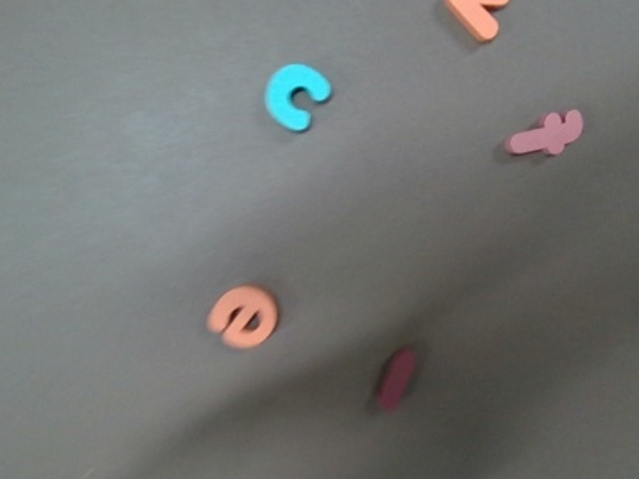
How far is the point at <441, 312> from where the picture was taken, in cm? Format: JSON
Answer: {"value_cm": 24.7}
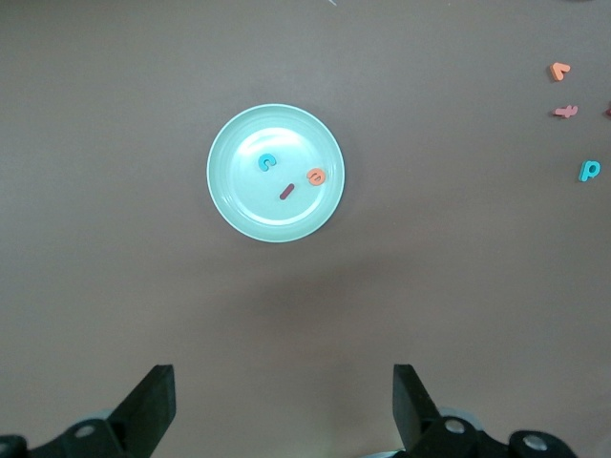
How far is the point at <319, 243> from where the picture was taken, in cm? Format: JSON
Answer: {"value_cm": 57.8}
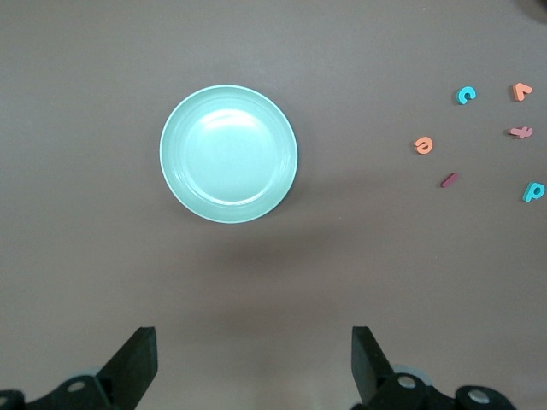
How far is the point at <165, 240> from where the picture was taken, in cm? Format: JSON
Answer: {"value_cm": 52.7}
